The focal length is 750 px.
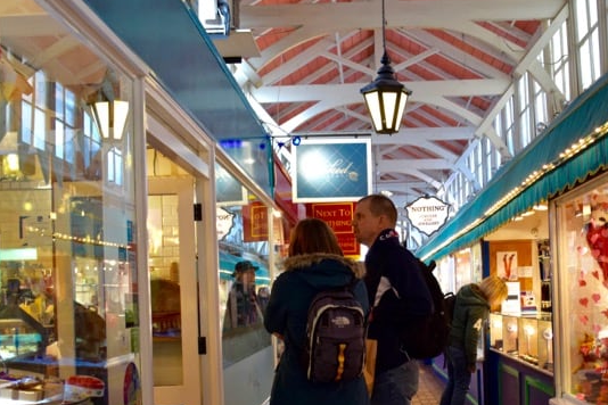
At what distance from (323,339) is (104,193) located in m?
1.02

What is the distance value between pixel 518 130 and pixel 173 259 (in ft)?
21.4

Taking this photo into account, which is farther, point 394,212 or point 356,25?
point 356,25

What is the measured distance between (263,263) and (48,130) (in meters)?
4.86

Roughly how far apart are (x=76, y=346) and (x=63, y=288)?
22cm

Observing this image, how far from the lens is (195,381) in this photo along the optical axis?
4661mm

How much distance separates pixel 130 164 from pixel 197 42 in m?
1.63

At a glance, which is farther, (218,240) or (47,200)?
(218,240)

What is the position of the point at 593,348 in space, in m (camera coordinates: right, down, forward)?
(1.81, 0.91, 4.44)

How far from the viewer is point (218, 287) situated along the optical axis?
4.97 meters

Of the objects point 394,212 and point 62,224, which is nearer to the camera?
point 62,224

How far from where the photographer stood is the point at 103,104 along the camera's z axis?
3124 millimetres

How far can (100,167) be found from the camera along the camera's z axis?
10.0 ft

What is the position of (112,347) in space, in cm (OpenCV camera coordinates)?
(-75, 58, 303)

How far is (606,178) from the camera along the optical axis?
3.89 m

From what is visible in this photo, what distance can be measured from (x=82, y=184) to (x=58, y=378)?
725 mm

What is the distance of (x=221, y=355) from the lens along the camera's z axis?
16.2ft

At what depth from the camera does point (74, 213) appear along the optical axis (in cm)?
280

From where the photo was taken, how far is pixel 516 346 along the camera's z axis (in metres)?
6.47

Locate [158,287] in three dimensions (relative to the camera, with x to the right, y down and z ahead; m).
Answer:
(-0.91, 0.55, 4.88)

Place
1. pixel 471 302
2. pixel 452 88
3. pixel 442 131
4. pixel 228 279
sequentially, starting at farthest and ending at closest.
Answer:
pixel 442 131 > pixel 452 88 > pixel 471 302 > pixel 228 279

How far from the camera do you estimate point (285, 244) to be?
406 inches

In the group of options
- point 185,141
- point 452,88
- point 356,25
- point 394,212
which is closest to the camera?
point 394,212
